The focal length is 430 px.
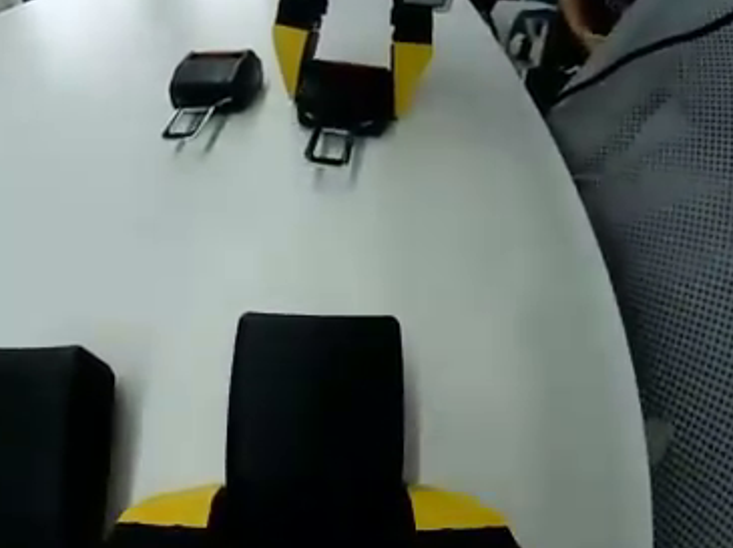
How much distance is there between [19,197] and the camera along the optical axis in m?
0.186

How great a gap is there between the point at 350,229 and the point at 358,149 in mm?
59

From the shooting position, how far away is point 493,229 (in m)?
0.201

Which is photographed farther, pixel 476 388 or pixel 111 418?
pixel 476 388

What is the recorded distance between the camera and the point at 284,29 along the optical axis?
21.2cm

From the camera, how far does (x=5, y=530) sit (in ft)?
0.251

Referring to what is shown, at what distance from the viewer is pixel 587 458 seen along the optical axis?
14.1cm

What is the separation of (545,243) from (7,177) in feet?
1.047

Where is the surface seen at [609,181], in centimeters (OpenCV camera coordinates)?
(14.6, -5.4, 22.1)

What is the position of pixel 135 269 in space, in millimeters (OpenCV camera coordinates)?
(-100, -2, 167)

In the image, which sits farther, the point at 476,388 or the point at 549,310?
the point at 549,310

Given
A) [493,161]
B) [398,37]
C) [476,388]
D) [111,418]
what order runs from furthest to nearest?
[493,161], [398,37], [476,388], [111,418]

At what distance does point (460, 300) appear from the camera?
176 mm

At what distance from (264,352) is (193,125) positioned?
168mm

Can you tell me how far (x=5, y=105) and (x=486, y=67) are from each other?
1.347ft

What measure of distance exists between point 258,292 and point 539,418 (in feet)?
0.402

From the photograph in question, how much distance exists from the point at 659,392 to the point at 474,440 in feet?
0.333

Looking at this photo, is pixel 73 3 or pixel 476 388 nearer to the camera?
pixel 476 388

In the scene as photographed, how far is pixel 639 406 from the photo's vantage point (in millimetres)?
155

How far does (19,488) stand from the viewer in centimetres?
8.5

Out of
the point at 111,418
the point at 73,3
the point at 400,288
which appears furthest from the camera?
the point at 73,3

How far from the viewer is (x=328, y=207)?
198 millimetres

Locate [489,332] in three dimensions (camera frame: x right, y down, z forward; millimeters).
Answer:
(50, 23, 169)
